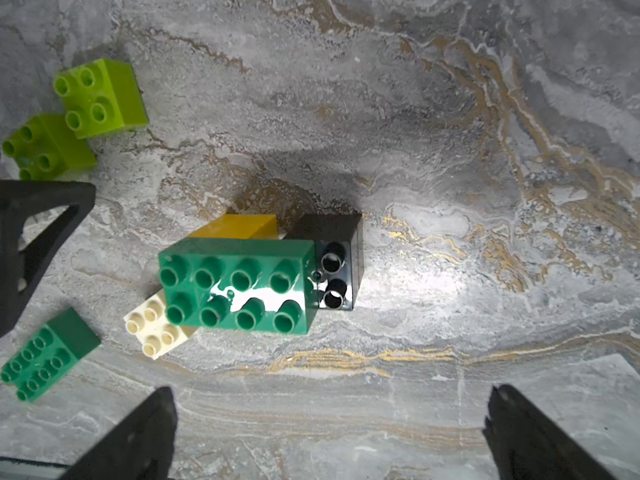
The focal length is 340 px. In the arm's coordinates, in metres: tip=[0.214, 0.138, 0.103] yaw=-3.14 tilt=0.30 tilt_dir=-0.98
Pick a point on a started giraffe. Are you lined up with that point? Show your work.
Started giraffe: at (237, 284)
Going straight down, the gripper lands at: (368, 278)
Offset right in the picture ≈ -0.046 m
Offset up in the picture ≈ 0.015 m
Picture right, in the arm's axes = (cos(yaw), sin(yaw)) = (cos(-3.14), sin(-3.14)) = (-1.000, -0.002)
Picture up, in the arm's axes = (-sin(yaw), cos(yaw)) = (0.002, -1.000)
Move = offset right × picture right + offset up × picture up = -0.046 × (-1.000, -0.002) + 0.015 × (0.002, -1.000) = (0.046, -0.015) m
New position = tip + move = (0.214, 0.138) + (0.046, -0.015) = (0.260, 0.123) m
Distance to move = √(0.046² + (-0.015)²) = 0.048 m
Lined up (within 0.02 m)? 0.048 ≥ 0.02, so no
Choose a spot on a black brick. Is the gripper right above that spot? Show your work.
Black brick: at (336, 269)
Going straight down, the gripper lands at: (368, 278)
Offset right in the picture ≈ -0.011 m
Offset up in the picture ≈ 0.016 m
Picture right, in the arm's axes = (cos(yaw), sin(yaw)) = (cos(-3.14), sin(-3.14)) = (-1.000, -0.002)
Picture up, in the arm's axes = (-sin(yaw), cos(yaw)) = (0.002, -1.000)
Move = offset right × picture right + offset up × picture up = -0.011 × (-1.000, -0.002) + 0.016 × (0.002, -1.000) = (0.011, -0.016) m
New position = tip + move = (0.214, 0.138) + (0.011, -0.016) = (0.225, 0.122) m
Distance to move = √(0.011² + (-0.016)²) = 0.019 m
Lined up (within 0.02 m)? 0.019 < 0.02, so yes
